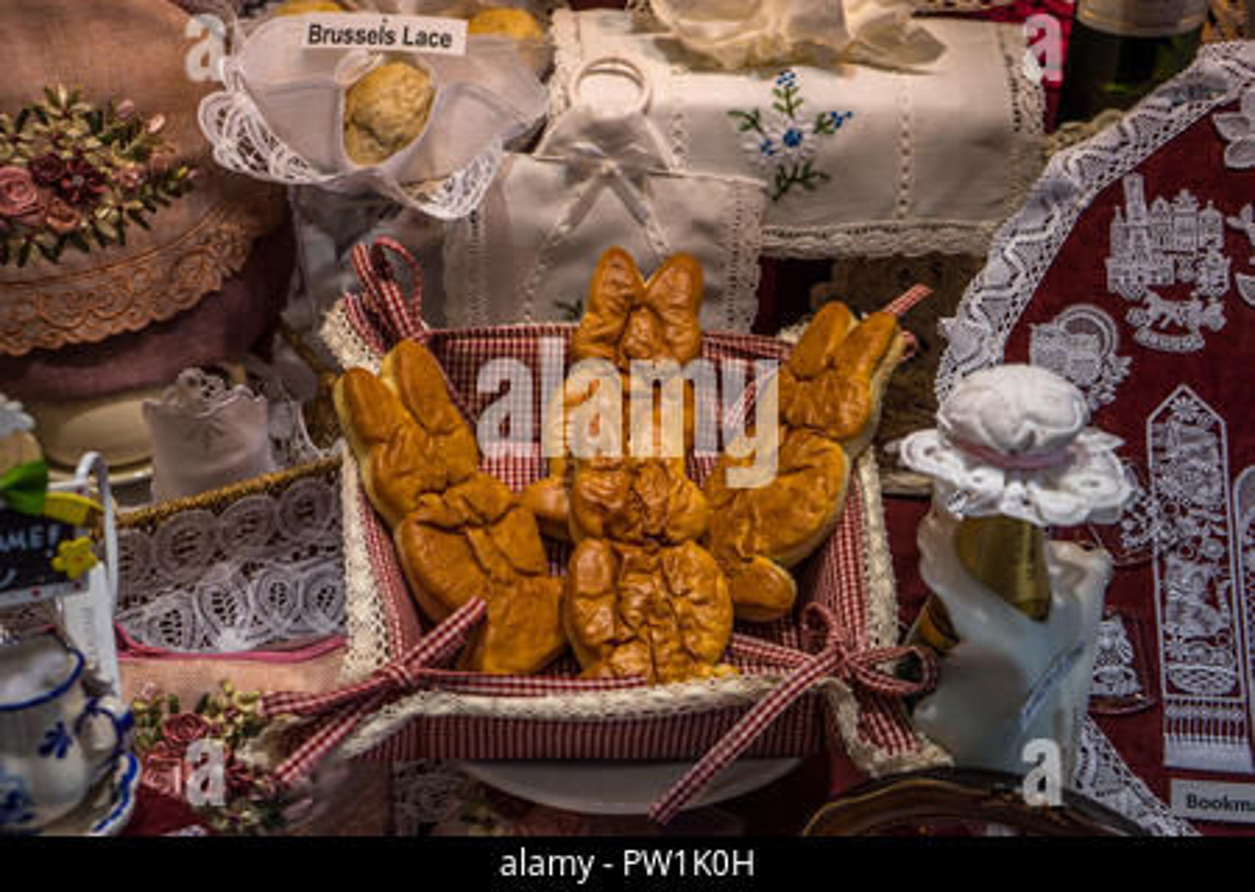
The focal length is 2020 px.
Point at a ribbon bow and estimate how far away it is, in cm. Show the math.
Position in the image: (799, 687)
Edges: (651, 809), (924, 648)
Size in the image = √((924 - 651)² + (809 - 648)²) = 317 px
True size ≈ 14.3 cm
Distance from the camera = focal length · true size / size in the image = 2020 · 14.3 / 317 = 91.1 cm
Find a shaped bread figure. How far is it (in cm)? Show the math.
Position in the image: (640, 500)
Edges: (617, 249), (651, 678)
Size in the image = √((651 - 617)² + (678 - 249)²) = 430 px
True size ≈ 21.6 cm
Distance from the camera = focal length · true size / size in the image = 2020 · 21.6 / 430 = 101.5 cm
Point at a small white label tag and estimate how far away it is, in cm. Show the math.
Position in the image: (386, 34)
Edges: (305, 32), (464, 37)
Size in the image = √((464 - 305)² + (37 - 32)²) = 159 px
True size ≈ 8.6 cm
Distance from the camera = focal length · true size / size in the image = 2020 · 8.6 / 159 = 109.3 cm
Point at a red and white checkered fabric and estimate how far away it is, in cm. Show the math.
Position in the image: (748, 648)
Edges: (347, 313), (916, 748)
Size in the image = √((916 - 347)² + (748 - 313)²) = 716 px
True size ≈ 32.8 cm
Distance from the camera = focal length · true size / size in the image = 2020 · 32.8 / 716 = 92.5 cm
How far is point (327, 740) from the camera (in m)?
0.89
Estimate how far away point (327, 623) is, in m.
1.08
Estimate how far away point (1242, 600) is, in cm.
97.8
